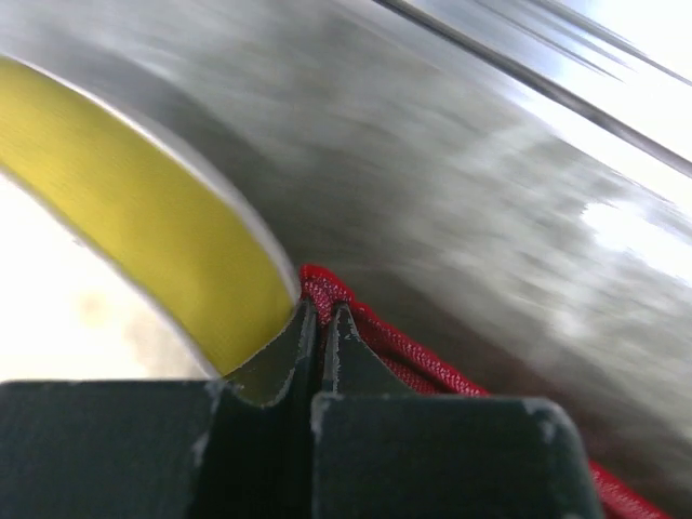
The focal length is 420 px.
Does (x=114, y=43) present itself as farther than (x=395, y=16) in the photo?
Yes

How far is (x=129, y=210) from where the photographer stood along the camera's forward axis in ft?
0.39

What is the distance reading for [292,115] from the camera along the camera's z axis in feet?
0.58

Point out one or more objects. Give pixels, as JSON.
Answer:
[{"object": "yellow band", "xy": [151, 216]}]

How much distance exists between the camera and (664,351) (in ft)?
0.53

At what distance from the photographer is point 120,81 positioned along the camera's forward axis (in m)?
0.20

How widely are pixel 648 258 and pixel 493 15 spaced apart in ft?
0.33

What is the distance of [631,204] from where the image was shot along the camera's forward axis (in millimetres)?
143

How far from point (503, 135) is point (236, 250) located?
0.329ft

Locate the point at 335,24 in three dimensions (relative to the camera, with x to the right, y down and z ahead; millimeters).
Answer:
(-3, -87, 154)

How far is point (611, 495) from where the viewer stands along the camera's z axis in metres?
0.17

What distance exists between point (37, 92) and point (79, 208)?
0.04m

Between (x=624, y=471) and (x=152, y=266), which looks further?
(x=624, y=471)

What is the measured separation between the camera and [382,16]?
147 mm

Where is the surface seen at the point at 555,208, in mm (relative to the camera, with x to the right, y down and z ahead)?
(77, -20, 153)

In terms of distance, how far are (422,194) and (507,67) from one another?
53mm

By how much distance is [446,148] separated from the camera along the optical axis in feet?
0.52
